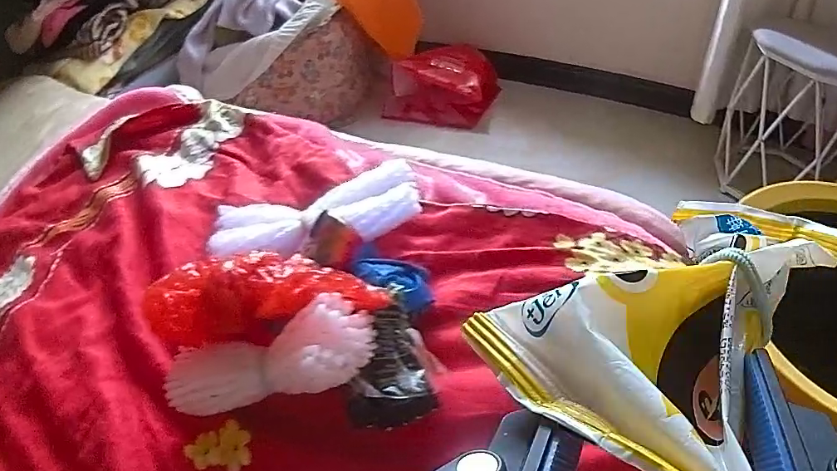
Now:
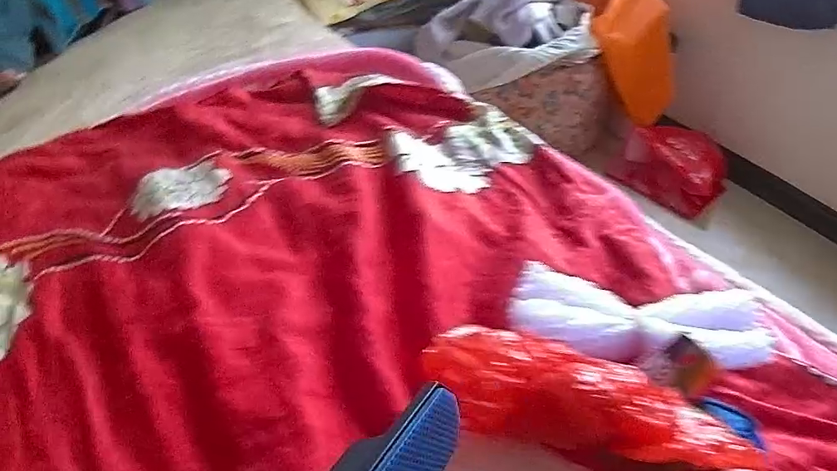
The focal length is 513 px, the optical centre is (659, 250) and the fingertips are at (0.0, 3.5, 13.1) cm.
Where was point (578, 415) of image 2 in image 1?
[222, 299]
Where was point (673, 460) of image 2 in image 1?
[281, 306]
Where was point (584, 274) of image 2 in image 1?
[276, 201]
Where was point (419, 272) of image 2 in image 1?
[159, 255]
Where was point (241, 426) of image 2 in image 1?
[72, 427]
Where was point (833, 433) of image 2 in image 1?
[518, 257]
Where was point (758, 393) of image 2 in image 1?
[441, 244]
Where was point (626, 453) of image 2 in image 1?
[257, 315]
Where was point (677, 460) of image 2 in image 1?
[283, 304]
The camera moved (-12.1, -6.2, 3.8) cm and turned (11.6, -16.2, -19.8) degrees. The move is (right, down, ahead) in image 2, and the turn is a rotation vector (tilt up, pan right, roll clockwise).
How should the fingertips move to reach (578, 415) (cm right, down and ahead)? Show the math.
Match in image 1: (222, 299)
Lens distortion: too large to triangulate
Estimated depth ≈ 18.8 cm
Right of the camera ≈ -3.1 cm
Down from the camera ≈ 6.3 cm
Offset = (right, down, depth) - fingertips = (-3.1, 6.3, 18.8) - (0.0, 3.5, 13.1) = (-3.1, 2.8, 5.7) cm
Between the fingers? no
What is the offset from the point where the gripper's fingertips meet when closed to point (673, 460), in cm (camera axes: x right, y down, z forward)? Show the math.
Match in image 1: (281, 306)
Lens distortion: too large to triangulate
Estimated depth ≈ 18.0 cm
Right of the camera ≈ 0.5 cm
Down from the camera ≈ 7.8 cm
Offset = (right, down, depth) - fingertips = (0.5, 7.8, 18.0) - (0.0, 3.5, 13.1) = (0.5, 4.3, 4.9) cm
Between the fingers? no
